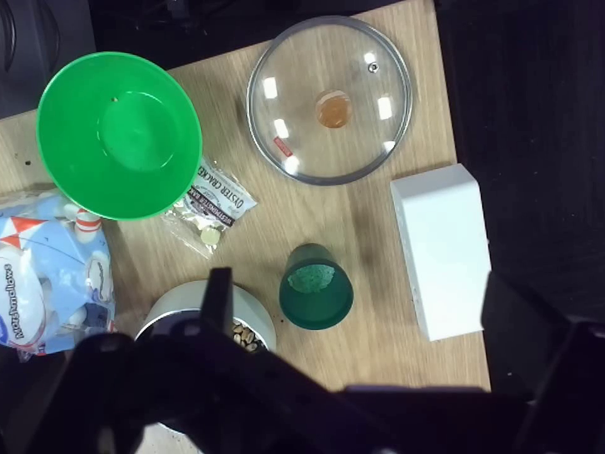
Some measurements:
<question>Along the viewing direction, how far away is the spot at pixel (599,104)?</question>
<answer>132.0 centimeters.</answer>
<question>Which is the closer of the two, the spot at pixel (74,253) or the spot at pixel (353,335)?</question>
<answer>The spot at pixel (74,253).</answer>
<question>Tell me if the spot at pixel (188,166) is beyond 27 centimeters from the camera. (Y/N)</question>
<answer>Y.</answer>
<question>At what distance from the camera does the spot at pixel (377,347) appear?</question>
<answer>60.5 centimeters.</answer>
<question>What is the distance between the camera and the spot at pixel (45,421)?</question>
<answer>8.2 centimeters.</answer>
<question>How far back from the lens is the spot at pixel (489,215)?</question>
<answer>140.2 centimeters.</answer>
